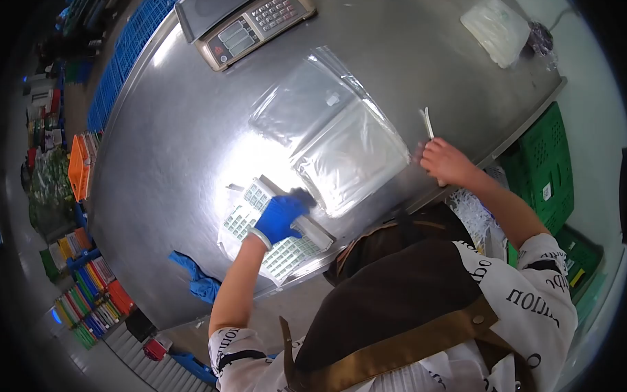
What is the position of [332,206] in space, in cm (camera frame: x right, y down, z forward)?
(4.6, 2.4, 50.3)

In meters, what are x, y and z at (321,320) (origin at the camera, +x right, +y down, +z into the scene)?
(0.011, 0.164, 0.247)

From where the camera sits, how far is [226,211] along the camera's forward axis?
0.567 m

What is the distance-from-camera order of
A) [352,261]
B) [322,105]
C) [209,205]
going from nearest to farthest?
[352,261] → [322,105] → [209,205]

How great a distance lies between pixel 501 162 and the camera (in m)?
0.450

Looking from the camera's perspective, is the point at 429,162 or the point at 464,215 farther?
the point at 464,215

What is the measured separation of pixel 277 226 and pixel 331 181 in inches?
6.32

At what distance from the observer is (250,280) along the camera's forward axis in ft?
1.213

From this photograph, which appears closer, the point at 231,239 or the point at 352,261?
the point at 352,261

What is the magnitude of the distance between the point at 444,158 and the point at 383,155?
0.142 meters

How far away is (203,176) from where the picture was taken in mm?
549

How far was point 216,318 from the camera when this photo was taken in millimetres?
316

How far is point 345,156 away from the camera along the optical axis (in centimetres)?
47.5

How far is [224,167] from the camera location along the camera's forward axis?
1.770 ft

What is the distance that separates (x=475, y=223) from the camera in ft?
2.592

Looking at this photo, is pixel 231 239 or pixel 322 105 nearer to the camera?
pixel 322 105

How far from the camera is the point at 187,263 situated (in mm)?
631

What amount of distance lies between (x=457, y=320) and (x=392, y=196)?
383 millimetres

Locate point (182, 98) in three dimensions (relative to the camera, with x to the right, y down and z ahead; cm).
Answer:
(-38.4, -28.5, 48.8)

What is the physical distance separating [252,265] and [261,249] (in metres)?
0.038

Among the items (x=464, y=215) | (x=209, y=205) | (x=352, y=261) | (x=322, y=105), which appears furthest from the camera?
(x=464, y=215)

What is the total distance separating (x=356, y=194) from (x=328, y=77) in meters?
0.283

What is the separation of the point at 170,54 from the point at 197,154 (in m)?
0.376
